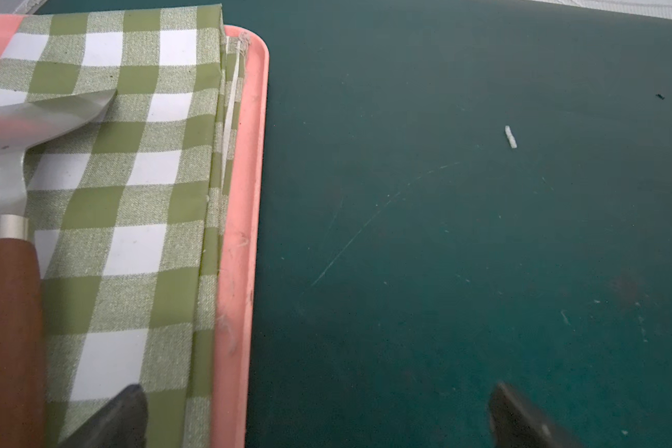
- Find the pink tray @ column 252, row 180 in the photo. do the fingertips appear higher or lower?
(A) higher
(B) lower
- (B)
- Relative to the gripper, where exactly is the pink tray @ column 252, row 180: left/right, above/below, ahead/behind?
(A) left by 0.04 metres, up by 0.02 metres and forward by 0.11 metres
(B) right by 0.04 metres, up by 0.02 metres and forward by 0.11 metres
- (A)
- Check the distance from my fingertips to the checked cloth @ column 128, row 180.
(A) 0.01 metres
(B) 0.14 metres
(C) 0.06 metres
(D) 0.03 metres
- (B)
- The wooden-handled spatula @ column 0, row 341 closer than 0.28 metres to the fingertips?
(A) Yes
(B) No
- (A)
